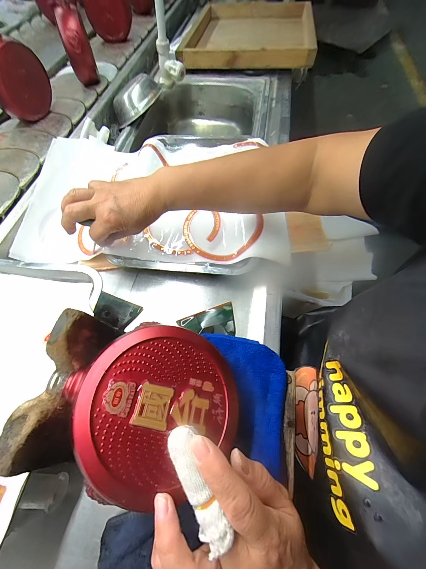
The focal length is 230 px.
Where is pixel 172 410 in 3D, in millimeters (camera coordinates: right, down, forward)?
(-34, 103, 178)

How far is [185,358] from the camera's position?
0.198 metres

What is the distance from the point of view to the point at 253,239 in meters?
0.373

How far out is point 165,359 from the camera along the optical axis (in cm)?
19.2

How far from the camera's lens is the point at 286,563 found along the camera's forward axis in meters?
0.148

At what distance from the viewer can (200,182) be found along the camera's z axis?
293 millimetres

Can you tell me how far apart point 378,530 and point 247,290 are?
26.3 cm

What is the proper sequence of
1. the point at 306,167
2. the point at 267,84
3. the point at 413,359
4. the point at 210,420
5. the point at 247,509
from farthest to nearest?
the point at 267,84 → the point at 306,167 → the point at 210,420 → the point at 413,359 → the point at 247,509

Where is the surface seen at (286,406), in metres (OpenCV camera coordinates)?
(0.077, 0.131, 0.243)

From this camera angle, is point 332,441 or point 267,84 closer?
point 332,441

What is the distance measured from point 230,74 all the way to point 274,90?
17.7 cm

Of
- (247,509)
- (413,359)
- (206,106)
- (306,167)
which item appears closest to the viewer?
(247,509)

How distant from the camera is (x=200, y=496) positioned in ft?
0.474

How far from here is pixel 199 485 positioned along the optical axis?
146mm

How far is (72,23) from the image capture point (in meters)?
0.556

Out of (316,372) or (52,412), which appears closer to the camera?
(52,412)

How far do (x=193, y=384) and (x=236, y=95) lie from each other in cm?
87.9

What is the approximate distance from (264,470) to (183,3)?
1.578 metres

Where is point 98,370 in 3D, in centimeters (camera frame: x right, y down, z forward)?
(-9.1, 6.8, 17.0)

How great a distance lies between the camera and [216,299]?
35.4 cm

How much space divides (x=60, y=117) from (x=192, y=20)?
1.089 meters

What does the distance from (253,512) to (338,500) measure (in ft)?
0.326

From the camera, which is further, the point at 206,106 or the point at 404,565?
the point at 206,106
